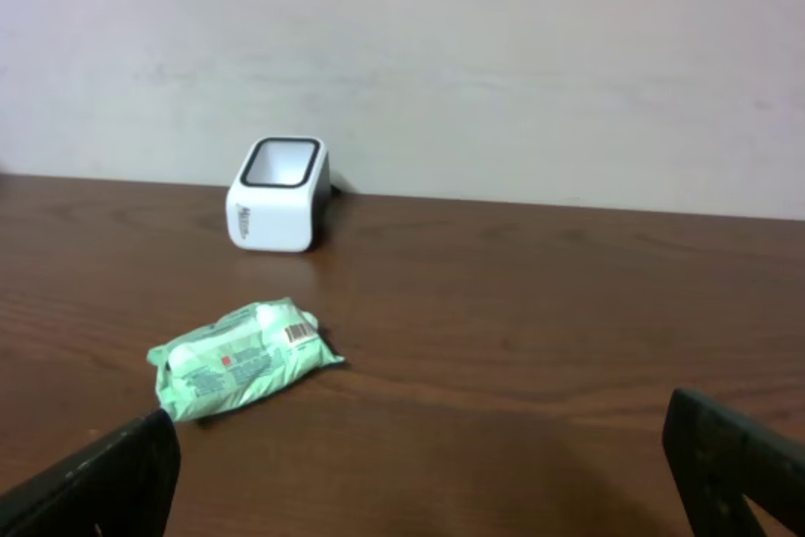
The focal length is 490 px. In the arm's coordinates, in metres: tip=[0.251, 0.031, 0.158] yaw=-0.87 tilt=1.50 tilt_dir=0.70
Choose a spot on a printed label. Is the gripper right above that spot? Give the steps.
Printed label: pixel (295, 336)
Spot straight below the gripper: below the image
Offset right in the image ~ -0.079 m
Offset up in the image ~ 0.203 m
Image right, in the arm's axes = (cos(yaw), sin(yaw)) = (cos(-0.87), sin(-0.87)) = (0.645, -0.764)
Image up, in the arm's axes = (-sin(yaw), cos(yaw)) = (0.764, 0.645)
Move = offset right * image right + offset up * image up = -0.079 * (0.645, -0.764) + 0.203 * (0.764, 0.645) = (0.104, 0.191) m
Goal = tip + move = (0.251, 0.031) + (0.104, 0.191) = (0.355, 0.222) m
Distance to move = sqrt(0.104**2 + 0.191**2) = 0.217 m
Lined up (within 0.02 m)? 0.217 >= 0.02, so no
